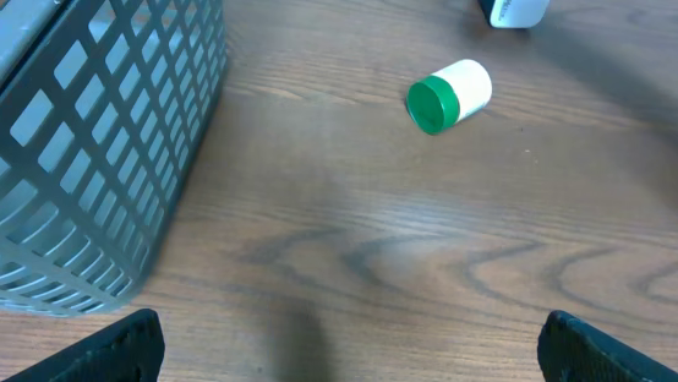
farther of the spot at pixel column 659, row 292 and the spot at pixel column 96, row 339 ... The spot at pixel column 659, row 292
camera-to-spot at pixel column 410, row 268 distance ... 407 millimeters
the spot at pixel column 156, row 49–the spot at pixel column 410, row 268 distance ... 299 millimeters
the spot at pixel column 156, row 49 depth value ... 288 millimeters
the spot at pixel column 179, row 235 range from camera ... 406 millimeters
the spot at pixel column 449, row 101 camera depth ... 450 millimeters
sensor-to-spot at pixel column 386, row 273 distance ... 403 millimeters
